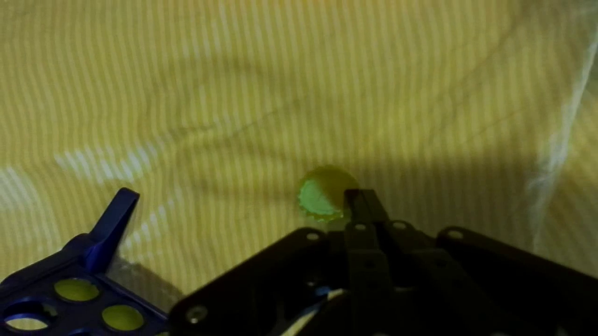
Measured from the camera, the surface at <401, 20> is 240 millimeters away.
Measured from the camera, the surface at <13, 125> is 273 millimeters away.
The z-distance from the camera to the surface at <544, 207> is 228 millimeters.
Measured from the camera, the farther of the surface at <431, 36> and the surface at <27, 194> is the surface at <27, 194>.
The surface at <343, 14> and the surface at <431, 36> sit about 63 millimeters from each other.
